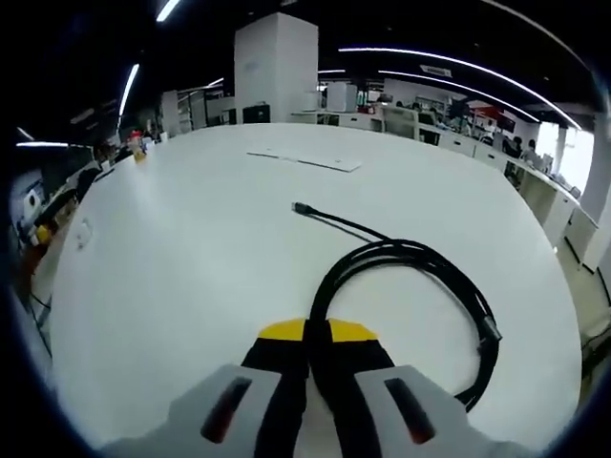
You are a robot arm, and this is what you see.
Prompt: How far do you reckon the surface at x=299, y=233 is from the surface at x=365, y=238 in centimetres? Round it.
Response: Approx. 7 cm.

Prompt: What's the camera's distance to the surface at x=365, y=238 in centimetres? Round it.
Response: Approx. 21 cm.

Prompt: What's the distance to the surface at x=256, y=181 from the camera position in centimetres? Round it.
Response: Approx. 33 cm.

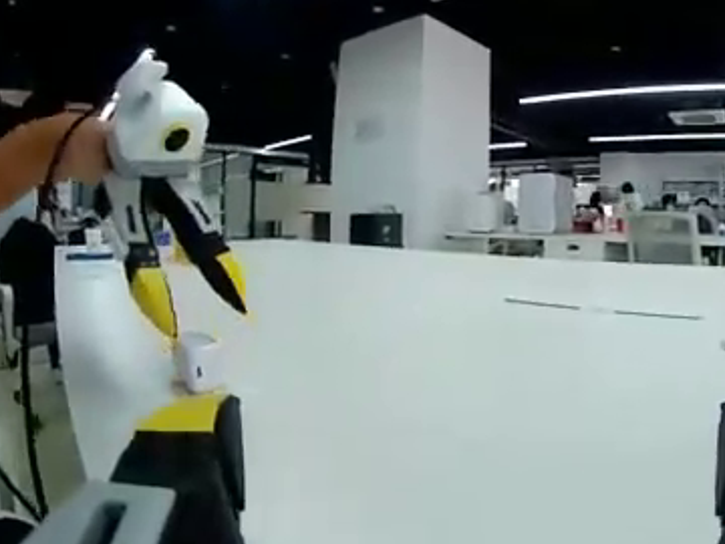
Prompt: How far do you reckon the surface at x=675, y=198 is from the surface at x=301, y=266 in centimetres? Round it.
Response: Approx. 540 cm.

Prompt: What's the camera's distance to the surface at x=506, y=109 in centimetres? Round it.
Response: Approx. 475 cm.

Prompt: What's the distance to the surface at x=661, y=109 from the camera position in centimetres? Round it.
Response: Approx. 393 cm.

